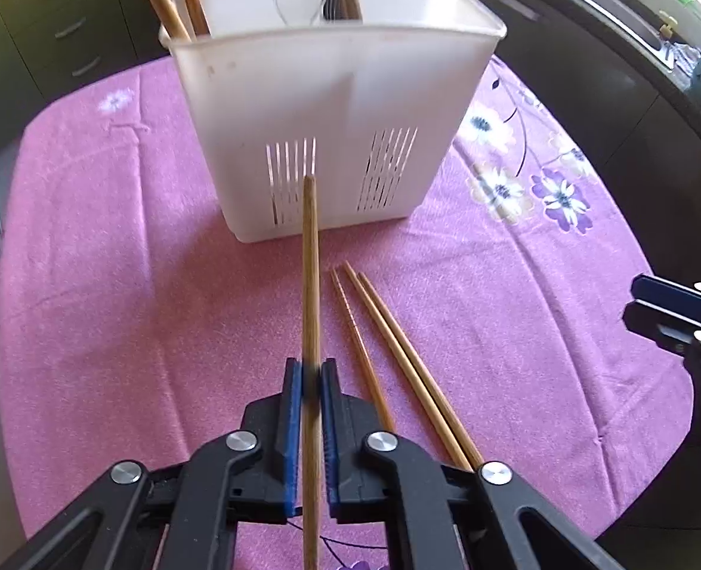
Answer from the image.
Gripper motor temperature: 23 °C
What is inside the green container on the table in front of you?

The container is white rather than green, and it has some utensils sticking out of it.

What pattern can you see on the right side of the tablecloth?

White and purple flowers

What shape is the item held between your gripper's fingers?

It is a long, thin, straight stick.

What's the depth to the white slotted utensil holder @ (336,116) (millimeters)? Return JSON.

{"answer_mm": 152}

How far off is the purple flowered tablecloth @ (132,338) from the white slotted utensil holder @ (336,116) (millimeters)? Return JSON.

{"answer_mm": 183}

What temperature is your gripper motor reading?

23 °C

